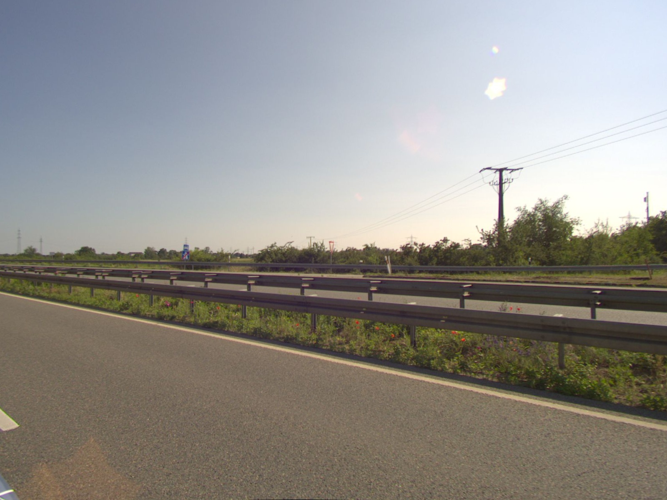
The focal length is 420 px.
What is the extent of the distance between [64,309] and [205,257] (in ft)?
104

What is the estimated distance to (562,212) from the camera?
4679cm

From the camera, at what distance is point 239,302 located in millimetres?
9450

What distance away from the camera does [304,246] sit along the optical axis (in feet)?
123

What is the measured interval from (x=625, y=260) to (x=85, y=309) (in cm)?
3919

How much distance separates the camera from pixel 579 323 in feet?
16.3

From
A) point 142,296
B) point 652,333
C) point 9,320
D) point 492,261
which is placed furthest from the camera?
point 492,261

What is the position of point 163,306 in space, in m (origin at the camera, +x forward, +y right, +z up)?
(10.52, -4.43, -1.44)

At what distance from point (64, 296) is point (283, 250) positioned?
25856 millimetres

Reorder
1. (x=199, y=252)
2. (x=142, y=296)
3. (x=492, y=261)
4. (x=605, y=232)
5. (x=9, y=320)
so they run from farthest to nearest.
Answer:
(x=199, y=252) → (x=605, y=232) → (x=492, y=261) → (x=142, y=296) → (x=9, y=320)

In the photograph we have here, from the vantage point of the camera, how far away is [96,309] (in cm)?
1015

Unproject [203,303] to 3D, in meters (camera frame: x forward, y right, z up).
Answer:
(10.61, -3.40, -1.37)

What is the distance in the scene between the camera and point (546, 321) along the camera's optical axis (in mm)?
5138

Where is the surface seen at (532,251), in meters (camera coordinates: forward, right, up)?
(35.80, 16.41, -0.13)

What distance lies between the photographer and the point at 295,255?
123 ft

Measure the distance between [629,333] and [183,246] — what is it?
143 feet

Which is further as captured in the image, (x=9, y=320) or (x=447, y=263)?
(x=447, y=263)

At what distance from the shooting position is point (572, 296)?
7.22m

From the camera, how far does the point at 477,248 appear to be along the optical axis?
1412 inches

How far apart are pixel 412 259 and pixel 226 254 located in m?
20.1

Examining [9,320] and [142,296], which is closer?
[9,320]

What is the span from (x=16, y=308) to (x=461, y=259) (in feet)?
101

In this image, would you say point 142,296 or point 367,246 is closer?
point 142,296
